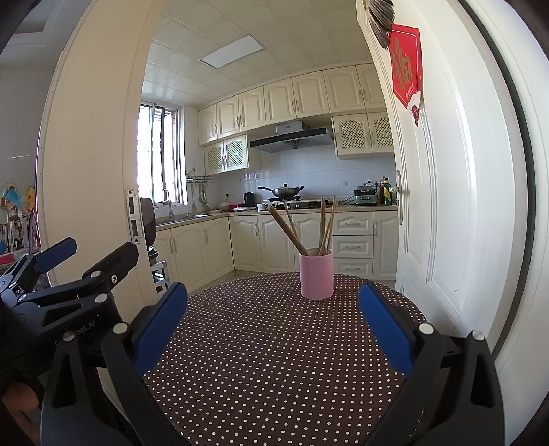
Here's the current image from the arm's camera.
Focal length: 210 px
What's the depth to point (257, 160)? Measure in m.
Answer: It's roughly 2.64 m from the lens.
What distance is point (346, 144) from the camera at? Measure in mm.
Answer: About 1998 mm.
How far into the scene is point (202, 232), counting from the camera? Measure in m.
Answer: The camera is 2.07 m from point (202, 232).
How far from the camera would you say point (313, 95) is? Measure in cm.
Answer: 194 cm from the camera.
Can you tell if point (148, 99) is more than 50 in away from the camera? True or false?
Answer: true
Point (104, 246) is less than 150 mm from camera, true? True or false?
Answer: false
